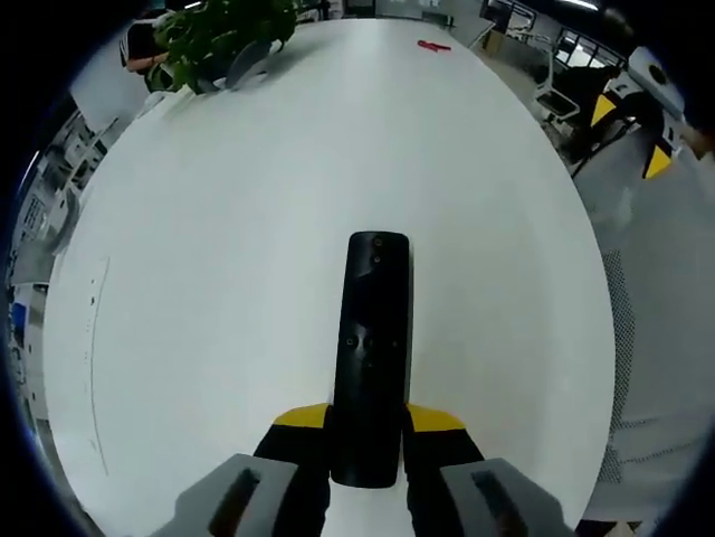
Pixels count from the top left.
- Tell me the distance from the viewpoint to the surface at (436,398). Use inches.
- I'd estimate 5.0 in.
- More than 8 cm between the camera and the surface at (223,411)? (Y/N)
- Y
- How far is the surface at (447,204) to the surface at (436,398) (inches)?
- Approximately 5.5 in.
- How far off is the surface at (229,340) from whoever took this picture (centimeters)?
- Roughly 13.5 cm.
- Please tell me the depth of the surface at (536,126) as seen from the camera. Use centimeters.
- I'd estimate 22.8 cm.
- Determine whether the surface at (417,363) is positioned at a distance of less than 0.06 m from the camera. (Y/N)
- N
